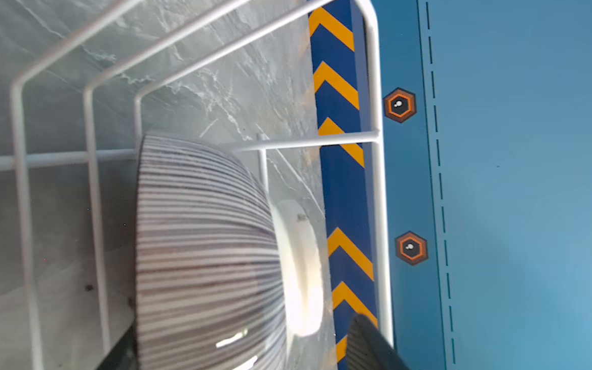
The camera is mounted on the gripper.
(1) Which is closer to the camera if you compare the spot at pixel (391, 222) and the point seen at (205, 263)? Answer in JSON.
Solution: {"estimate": "point seen at (205, 263)"}
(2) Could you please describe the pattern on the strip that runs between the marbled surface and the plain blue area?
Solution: It has orange chevrons on a dark blue background.
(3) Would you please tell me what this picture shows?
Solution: A white wire rack holds a striped, curved object and a pale item beside it, with a grey marbled surface and a blue area with orange chevrons behind them.
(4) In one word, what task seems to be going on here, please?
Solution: Racking
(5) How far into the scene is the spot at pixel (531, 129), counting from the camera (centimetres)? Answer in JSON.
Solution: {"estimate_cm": 46.8}
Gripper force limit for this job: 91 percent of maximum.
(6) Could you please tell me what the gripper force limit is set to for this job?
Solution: 91 percent of maximum
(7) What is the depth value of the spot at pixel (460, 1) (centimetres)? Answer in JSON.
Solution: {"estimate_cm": 46.1}
